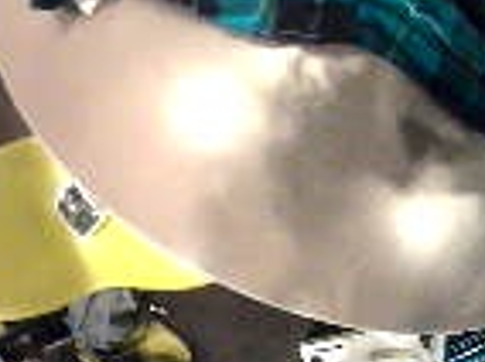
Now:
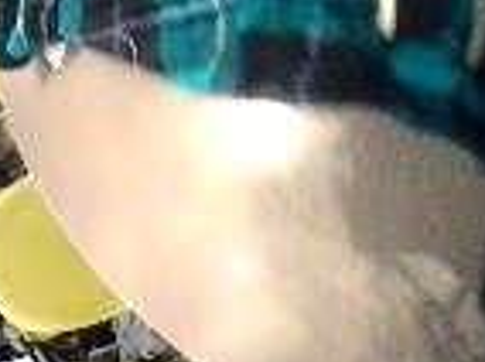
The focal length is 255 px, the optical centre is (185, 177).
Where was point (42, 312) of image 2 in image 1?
[5, 298]
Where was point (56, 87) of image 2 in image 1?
[81, 32]
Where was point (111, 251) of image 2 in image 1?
[130, 183]
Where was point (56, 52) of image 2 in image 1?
[89, 0]
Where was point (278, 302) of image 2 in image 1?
[296, 193]
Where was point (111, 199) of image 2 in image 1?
[140, 130]
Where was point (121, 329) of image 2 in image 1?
[76, 320]
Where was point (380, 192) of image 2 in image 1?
[363, 102]
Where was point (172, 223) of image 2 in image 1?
[206, 141]
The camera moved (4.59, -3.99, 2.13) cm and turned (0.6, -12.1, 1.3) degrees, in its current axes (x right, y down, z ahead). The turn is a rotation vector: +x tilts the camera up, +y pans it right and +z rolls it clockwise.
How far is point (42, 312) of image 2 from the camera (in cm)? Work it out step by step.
In image 1: (5, 298)
Lens distortion: too large to triangulate
Depth: about 58.7 cm
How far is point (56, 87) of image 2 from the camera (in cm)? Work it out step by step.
In image 1: (81, 32)
Lens distortion: too large to triangulate
Depth: about 15.1 cm
